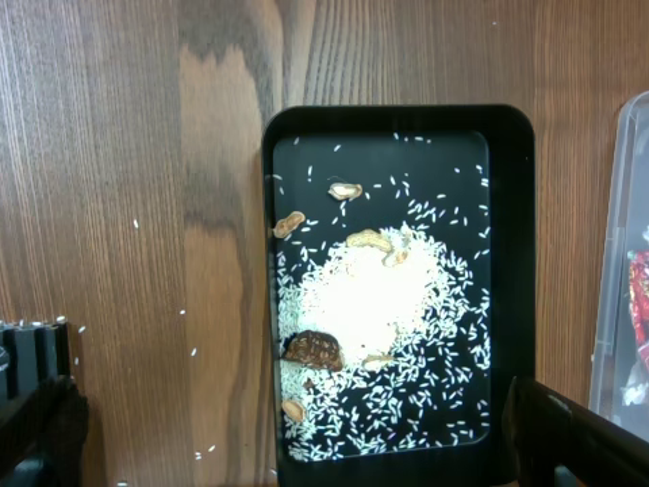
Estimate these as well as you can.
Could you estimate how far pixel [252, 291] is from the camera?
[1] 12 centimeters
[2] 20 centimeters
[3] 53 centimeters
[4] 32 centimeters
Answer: [4] 32 centimeters
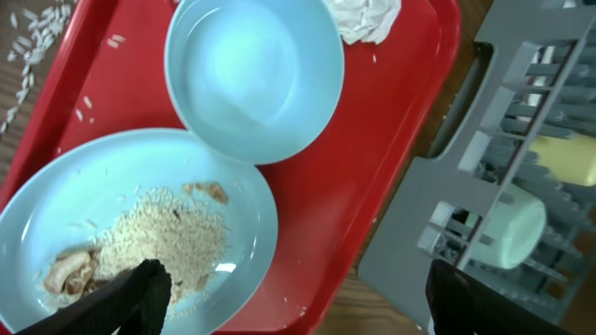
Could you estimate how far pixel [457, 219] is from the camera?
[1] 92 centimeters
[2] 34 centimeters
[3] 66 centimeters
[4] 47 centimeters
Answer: [2] 34 centimeters
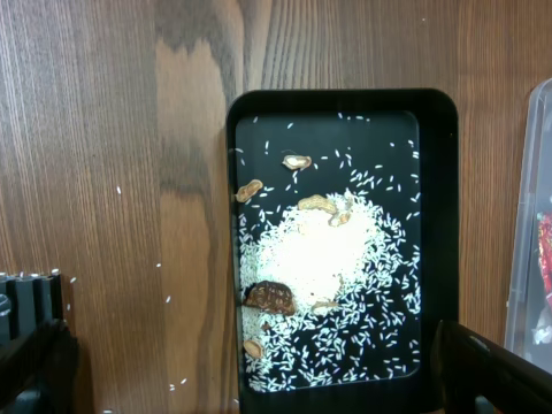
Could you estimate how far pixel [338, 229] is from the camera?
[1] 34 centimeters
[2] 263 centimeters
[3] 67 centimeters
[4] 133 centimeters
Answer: [1] 34 centimeters
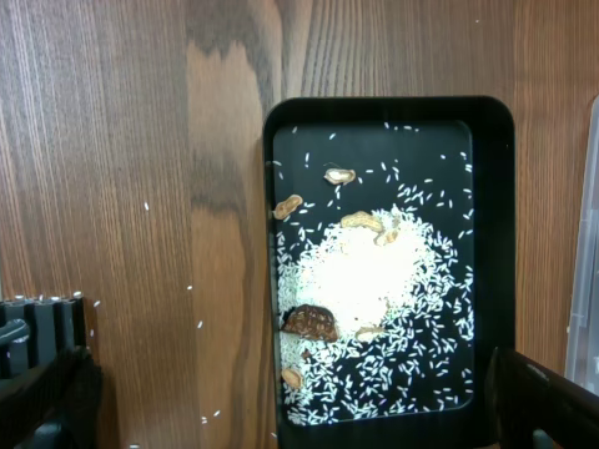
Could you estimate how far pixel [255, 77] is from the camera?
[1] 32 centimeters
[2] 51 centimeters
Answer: [1] 32 centimeters
